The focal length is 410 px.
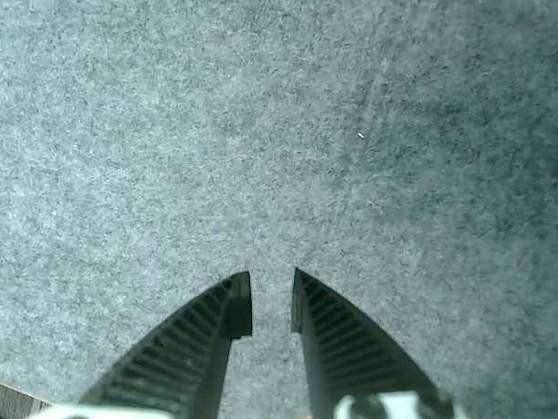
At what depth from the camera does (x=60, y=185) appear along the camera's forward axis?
0.239 m

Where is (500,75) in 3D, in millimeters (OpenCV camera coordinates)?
(107, -64, 201)

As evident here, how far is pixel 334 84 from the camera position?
0.693 feet

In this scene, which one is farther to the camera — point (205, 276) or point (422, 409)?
point (205, 276)

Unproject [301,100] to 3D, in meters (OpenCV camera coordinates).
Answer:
(0.012, -0.056, 0.214)

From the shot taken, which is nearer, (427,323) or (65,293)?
(427,323)

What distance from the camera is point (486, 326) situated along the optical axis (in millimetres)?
220

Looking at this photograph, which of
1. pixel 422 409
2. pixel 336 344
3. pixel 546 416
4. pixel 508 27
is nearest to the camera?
pixel 422 409

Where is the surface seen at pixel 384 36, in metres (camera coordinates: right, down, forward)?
(0.052, -0.085, 0.205)

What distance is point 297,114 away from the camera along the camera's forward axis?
21.6 centimetres

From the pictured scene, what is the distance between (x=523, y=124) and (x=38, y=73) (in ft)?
0.841

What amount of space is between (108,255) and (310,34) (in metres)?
0.166

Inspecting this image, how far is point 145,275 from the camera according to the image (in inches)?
9.50

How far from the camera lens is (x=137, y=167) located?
23.1 cm

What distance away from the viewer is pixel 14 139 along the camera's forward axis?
23.7 centimetres

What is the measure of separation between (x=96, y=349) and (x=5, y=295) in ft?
0.216

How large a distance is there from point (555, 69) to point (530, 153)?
0.041 metres

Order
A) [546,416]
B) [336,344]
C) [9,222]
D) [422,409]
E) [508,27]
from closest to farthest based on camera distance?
[422,409]
[336,344]
[508,27]
[546,416]
[9,222]

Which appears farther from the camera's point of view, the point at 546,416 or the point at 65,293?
the point at 65,293

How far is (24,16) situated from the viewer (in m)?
0.224

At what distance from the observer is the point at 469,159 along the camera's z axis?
209 mm

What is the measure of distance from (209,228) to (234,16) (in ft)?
0.367

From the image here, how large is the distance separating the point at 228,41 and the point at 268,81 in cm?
2.8
